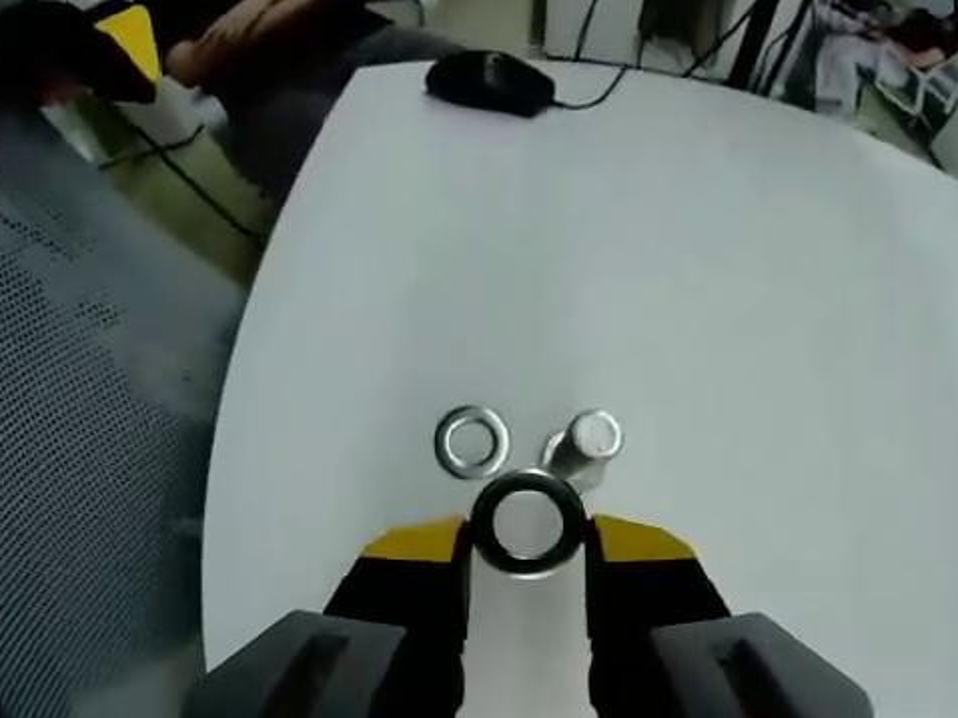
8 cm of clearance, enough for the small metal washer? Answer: Yes.
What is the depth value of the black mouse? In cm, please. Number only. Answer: 29.9
